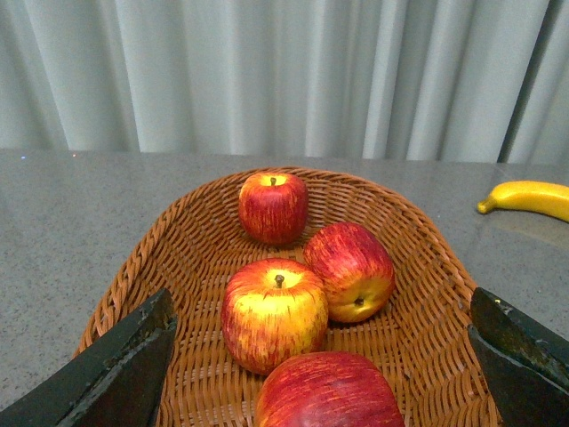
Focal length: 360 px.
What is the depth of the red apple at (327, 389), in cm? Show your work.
True size: about 6.1 cm
Endpoints: (260, 389), (390, 389)
Apparent size = 390 - 260 = 130 px
Depth = focal length * true size / apparent size = 360 * 6.1 / 130 = 16.9 cm
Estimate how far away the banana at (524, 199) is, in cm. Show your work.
True size: about 3.9 cm
Endpoints: (523, 210), (526, 181)
Apparent size = sqrt((526 - 523)^2 + (210 - 181)^2) = 29 px
Depth = focal length * true size / apparent size = 360 * 3.9 / 29 = 48.4 cm
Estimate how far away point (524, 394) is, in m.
0.077
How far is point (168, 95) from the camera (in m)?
0.602
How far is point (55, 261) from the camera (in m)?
0.360
